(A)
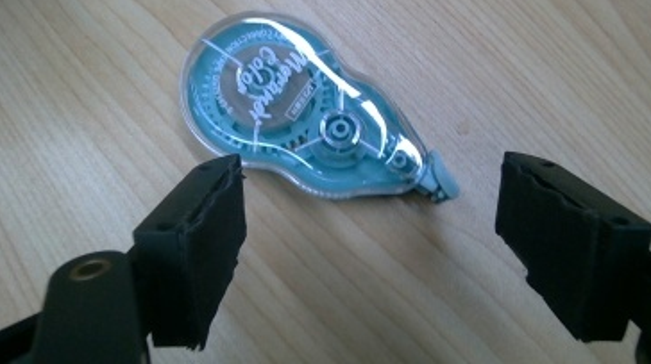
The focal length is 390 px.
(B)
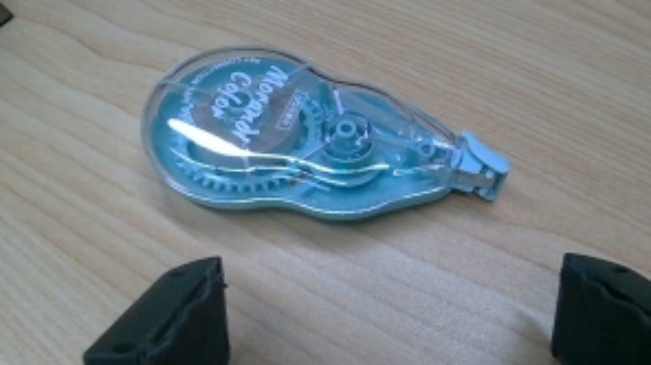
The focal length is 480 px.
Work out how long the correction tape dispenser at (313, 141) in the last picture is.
9.3 centimetres
